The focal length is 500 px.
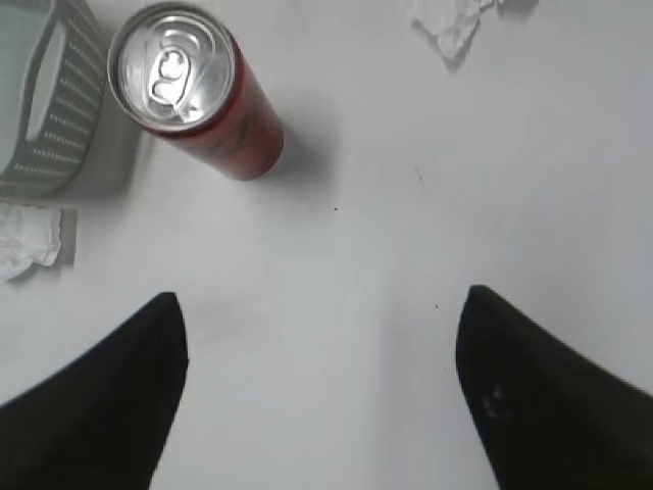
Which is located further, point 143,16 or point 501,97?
point 501,97

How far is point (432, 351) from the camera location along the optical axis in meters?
0.338

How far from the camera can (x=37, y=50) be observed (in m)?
0.258

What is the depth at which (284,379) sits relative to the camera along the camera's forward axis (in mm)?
343

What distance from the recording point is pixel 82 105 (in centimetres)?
31.8

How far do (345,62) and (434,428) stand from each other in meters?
0.255

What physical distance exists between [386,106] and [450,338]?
0.536 feet

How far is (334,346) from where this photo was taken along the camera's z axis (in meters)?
0.342

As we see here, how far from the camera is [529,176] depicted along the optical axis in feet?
1.110

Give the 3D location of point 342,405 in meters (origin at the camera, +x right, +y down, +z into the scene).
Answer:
(0.009, 0.121, 0.340)

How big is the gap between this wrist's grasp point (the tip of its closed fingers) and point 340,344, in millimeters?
227

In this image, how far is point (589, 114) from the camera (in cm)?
33.8

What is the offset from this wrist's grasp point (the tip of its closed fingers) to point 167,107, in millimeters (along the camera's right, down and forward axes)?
(-65, -75, 87)

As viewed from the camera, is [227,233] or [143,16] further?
[227,233]

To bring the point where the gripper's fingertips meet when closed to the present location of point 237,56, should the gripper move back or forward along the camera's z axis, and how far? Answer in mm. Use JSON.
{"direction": "forward", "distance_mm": 90}

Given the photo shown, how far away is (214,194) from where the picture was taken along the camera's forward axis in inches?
13.77

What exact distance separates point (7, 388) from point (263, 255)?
204 millimetres

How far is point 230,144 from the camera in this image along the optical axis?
247 mm

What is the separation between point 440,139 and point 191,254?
0.621 ft

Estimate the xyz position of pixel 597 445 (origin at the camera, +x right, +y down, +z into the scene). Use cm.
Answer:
(3.5, 2.8, 6.5)

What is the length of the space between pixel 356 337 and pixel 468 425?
93 millimetres

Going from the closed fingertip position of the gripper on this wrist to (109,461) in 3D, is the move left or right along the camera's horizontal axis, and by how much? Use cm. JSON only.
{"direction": "left", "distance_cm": 3.4}

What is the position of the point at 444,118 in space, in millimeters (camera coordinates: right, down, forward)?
(79, -73, 343)

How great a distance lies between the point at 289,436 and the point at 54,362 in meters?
0.172

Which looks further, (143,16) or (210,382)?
(210,382)
